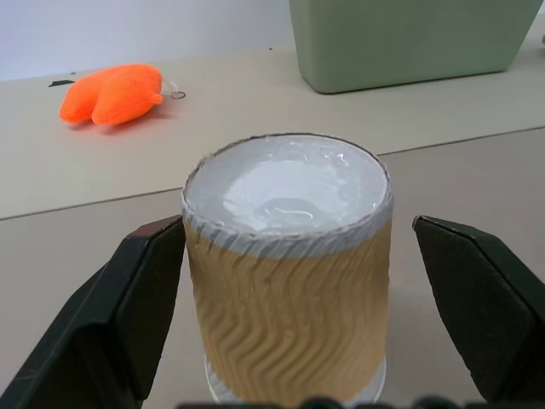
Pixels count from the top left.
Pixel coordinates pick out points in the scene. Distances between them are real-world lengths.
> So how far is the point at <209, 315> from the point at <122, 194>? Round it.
18 cm.
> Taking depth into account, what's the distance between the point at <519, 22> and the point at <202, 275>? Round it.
43 cm.
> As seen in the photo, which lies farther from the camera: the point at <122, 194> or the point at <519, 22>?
The point at <519, 22>.
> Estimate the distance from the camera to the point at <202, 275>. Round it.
8 cm.
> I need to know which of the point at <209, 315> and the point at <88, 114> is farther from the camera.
The point at <88, 114>.
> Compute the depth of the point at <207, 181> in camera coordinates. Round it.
9 cm.
